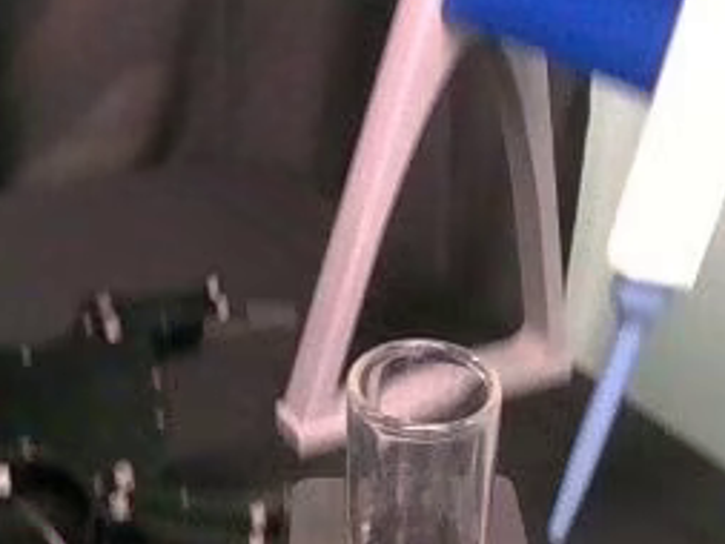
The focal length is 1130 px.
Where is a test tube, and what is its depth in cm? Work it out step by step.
Pixel: (419, 542)
Edges: (349, 542), (486, 543)
Size in the image = sqrt((486 - 349)^2 + (543 - 542)^2) = 137 px
Real size: about 1.6 cm
Distance from the camera = focal length * real size / size in the image = 1130 * 1.6 / 137 = 13.2 cm
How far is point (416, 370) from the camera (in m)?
0.138
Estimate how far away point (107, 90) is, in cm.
80.8
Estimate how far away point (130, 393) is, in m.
0.367
